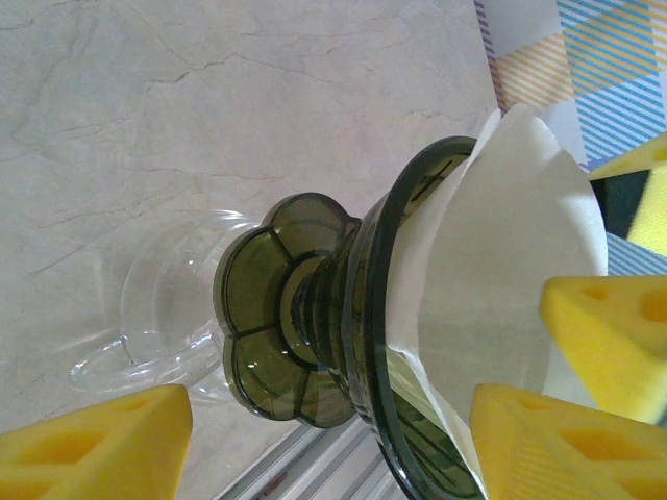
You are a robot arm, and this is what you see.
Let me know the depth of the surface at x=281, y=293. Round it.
roughly 6 in
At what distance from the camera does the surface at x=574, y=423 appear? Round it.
roughly 3 in
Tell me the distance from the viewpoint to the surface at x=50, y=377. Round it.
roughly 7 in
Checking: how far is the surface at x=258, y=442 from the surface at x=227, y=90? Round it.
roughly 9 in
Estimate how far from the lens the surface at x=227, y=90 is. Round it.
roughly 10 in
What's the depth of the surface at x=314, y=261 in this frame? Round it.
roughly 7 in
